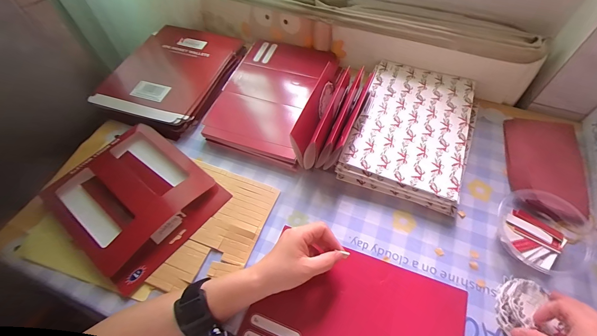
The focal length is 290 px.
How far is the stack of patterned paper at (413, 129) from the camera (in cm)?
50.4
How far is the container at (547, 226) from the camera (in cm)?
40.0
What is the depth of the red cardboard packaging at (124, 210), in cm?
44.8
